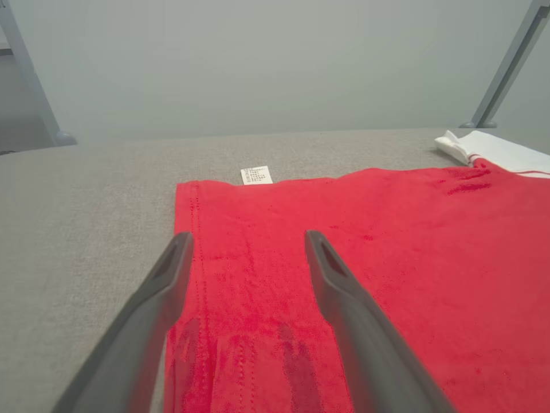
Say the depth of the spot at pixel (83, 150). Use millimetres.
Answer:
About 287 millimetres.
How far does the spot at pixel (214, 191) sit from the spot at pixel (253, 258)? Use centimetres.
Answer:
About 7.6 centimetres.
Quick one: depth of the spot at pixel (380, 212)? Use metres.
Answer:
About 0.216 metres.
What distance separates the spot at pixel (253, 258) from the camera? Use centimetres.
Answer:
About 18.0 centimetres.
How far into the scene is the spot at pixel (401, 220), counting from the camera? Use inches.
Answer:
About 8.3 inches.
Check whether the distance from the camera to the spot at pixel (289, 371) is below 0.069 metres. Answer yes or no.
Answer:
No.
